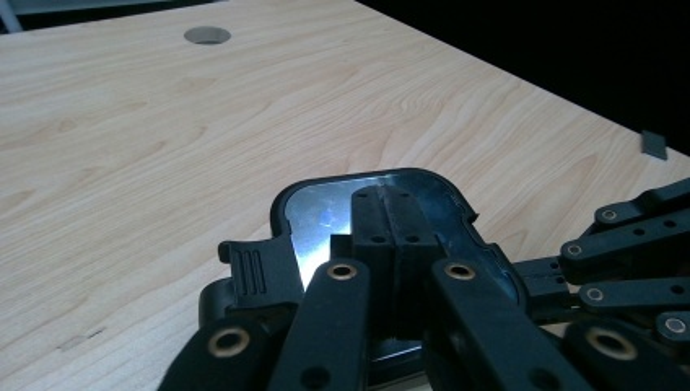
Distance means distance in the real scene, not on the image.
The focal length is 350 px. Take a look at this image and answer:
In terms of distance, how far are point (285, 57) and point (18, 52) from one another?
0.787 ft

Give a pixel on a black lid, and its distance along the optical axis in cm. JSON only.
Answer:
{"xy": [318, 220], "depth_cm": 10.6}

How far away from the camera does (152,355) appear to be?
0.16m

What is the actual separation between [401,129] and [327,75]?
0.348ft

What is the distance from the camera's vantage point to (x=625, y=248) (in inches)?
5.26

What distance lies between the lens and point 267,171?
253 millimetres

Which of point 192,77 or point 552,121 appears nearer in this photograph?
point 192,77

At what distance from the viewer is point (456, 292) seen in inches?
2.56

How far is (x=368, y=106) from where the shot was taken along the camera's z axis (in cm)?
33.0

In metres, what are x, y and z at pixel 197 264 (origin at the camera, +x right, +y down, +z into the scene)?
(-0.081, 0.039, 0.195)

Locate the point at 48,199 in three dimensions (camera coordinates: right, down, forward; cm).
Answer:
(-18.0, 0.3, 21.2)

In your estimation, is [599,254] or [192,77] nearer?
[599,254]

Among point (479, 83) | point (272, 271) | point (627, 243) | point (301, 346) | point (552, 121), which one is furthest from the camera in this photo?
point (479, 83)

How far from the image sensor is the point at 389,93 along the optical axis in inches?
13.91

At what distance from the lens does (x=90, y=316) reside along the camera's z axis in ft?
0.55

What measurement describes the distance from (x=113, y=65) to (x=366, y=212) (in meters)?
0.34

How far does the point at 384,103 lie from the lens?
1.111 ft

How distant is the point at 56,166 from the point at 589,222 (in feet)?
1.24
